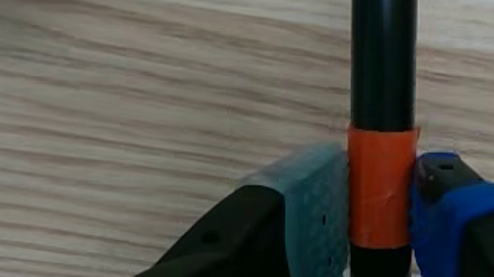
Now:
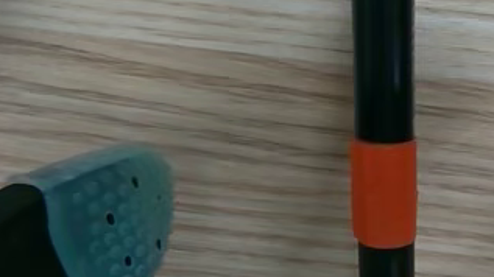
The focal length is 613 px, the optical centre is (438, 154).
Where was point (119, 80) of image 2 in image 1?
[158, 39]
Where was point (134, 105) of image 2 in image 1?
[171, 63]
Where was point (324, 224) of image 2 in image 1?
hidden
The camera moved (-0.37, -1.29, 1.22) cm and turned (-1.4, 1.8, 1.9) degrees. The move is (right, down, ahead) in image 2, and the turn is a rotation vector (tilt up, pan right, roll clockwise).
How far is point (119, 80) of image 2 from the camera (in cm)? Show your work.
Same point in image 1: (158, 39)
Lens distortion: small
With the camera's turn undone = (158, 39) rotated by (1.4, -1.8, -1.9) degrees = (129, 31)
Disparity in y = 31 - 80 = -49 px
Pixels from centre = 31 - 154 = -123 px
Depth = (focal length * move down - pixels from centre * move ahead) / disparity = (613 * (-1.29) - (-123) * 1.22) / (-49) = (-790.77 - (-150.06)) / (-49) = -640.71 / (-49) = 13.1 cm
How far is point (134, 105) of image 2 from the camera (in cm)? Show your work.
Same point in image 1: (171, 63)
Lens distortion: small
With the camera's turn undone = (171, 63) rotated by (1.4, -1.8, -1.9) degrees = (143, 56)
Disparity in y = 56 - 105 = -49 px
Pixels from centre = 56 - 154 = -98 px
Depth = (focal length * move down - pixels from centre * move ahead) / disparity = (613 * (-1.29) - (-98) * 1.22) / (-49) = (-790.77 - (-119.56)) / (-49) = -671.21 / (-49) = 13.7 cm
